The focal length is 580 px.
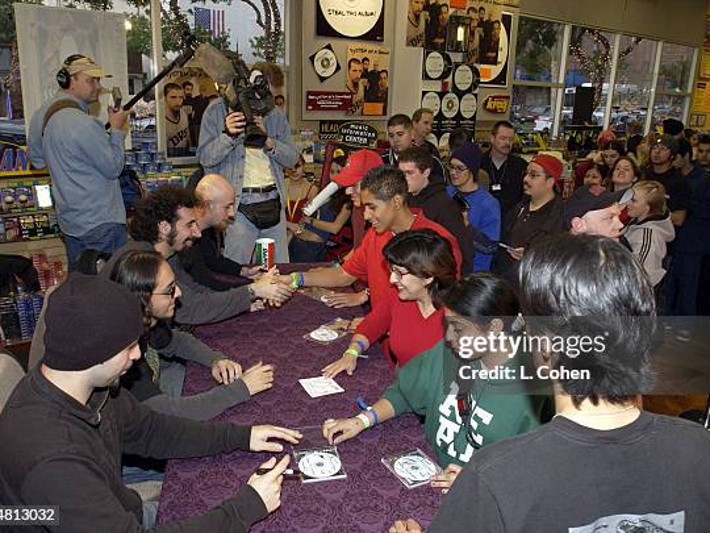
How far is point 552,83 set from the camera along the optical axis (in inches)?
375

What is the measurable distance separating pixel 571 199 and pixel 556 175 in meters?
0.64

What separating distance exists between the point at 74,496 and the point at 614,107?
38.4 ft

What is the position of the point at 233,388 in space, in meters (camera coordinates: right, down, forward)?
(-0.45, 0.46, 2.18)

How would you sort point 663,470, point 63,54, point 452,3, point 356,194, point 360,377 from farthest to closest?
point 452,3
point 63,54
point 356,194
point 360,377
point 663,470

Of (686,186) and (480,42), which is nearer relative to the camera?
(686,186)

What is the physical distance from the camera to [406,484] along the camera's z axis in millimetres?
1726

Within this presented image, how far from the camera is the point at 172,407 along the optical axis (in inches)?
81.1

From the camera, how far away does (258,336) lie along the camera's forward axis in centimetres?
281

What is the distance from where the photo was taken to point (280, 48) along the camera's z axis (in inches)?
254

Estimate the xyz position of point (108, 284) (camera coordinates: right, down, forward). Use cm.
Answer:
(-65, 5, 156)

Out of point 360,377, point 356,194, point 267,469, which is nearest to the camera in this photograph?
point 267,469

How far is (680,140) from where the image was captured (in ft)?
16.9

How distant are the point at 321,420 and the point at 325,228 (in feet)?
9.21

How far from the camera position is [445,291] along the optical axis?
7.17 feet

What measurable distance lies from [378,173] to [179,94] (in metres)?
3.53

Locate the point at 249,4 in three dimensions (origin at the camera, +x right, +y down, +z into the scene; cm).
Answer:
(-111, -275, 612)

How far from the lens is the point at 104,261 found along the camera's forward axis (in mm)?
2778

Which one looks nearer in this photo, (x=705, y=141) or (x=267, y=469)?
(x=267, y=469)

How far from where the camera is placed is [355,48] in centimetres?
678

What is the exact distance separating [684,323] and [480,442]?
15.5 feet

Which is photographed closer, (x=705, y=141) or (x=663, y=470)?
(x=663, y=470)

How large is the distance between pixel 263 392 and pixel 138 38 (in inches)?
179
